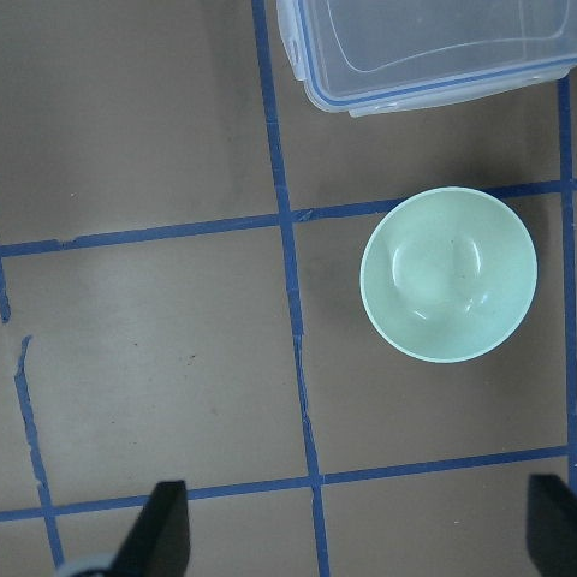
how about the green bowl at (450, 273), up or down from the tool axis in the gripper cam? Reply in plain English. To be aimed dead at the green bowl at (450, 273), I should move in my camera view up.
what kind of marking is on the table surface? strips of blue tape are laid out in a grid across it.
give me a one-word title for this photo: bowl
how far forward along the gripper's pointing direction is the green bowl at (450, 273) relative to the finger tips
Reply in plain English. Depth-wise, along the approach, the green bowl at (450, 273) lies in front of the fingers by 324 mm.
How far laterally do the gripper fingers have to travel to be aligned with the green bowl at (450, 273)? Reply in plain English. To line the gripper up with the green bowl at (450, 273), it needs to move 104 mm to the right.
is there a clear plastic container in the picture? yes, part of a clear plastic container is visible at the top.
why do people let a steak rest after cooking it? resting helps the meat hold on to its juices when you cut it.
